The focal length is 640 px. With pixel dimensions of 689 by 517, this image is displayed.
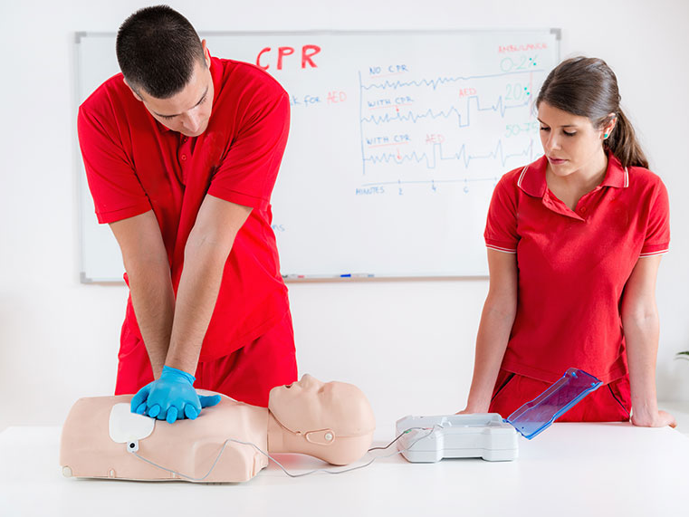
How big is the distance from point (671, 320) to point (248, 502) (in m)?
2.38

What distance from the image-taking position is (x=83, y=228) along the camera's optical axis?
2735mm

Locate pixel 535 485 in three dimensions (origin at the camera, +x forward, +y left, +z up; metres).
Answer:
(1.02, -0.31, -0.37)

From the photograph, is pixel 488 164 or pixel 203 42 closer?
pixel 203 42

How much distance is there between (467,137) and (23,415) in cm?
224

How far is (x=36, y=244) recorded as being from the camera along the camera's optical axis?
2.75m

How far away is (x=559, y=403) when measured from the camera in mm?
1216

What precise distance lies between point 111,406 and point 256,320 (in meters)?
0.52

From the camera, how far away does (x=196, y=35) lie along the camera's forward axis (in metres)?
1.26

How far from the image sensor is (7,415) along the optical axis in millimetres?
2779

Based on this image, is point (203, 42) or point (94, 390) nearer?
point (203, 42)

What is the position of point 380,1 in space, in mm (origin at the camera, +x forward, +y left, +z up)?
(2691, -152, 1080)

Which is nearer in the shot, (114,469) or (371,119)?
(114,469)

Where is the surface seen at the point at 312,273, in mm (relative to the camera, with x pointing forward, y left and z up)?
(2738, 135, -66)

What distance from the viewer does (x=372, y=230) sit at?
9.00 feet

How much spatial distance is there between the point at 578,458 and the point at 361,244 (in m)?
1.69

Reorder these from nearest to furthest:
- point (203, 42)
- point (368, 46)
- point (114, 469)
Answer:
point (114, 469), point (203, 42), point (368, 46)

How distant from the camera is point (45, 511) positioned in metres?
0.95

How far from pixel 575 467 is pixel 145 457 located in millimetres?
726

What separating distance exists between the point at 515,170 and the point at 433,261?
1.20 metres

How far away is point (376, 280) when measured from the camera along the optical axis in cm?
277

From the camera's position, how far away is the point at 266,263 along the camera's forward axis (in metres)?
1.61

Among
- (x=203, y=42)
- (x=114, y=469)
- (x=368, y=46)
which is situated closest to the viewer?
(x=114, y=469)
